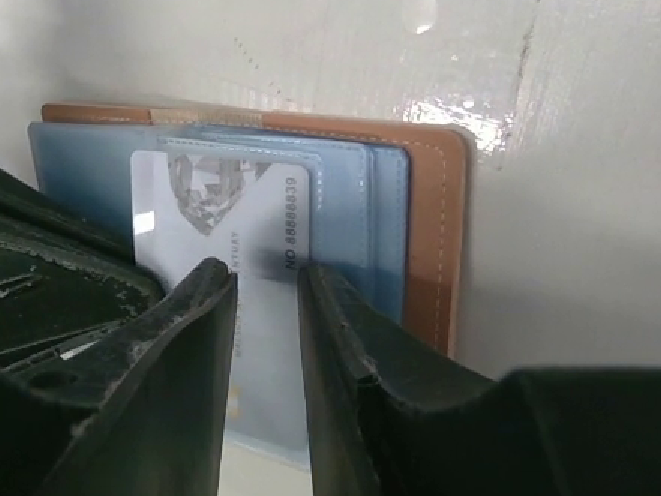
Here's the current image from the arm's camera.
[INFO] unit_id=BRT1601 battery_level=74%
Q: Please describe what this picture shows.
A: Dark gripper fingers are positioned over a white card with a diamond design, which rests on a blue and brown wallet on a pale, glossy surface.
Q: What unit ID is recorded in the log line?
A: The recorded unit ID is BRT1601.
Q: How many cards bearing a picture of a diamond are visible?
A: One card
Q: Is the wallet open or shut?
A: The wallet is open.
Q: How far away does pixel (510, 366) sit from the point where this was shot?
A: 13.6 centimetres
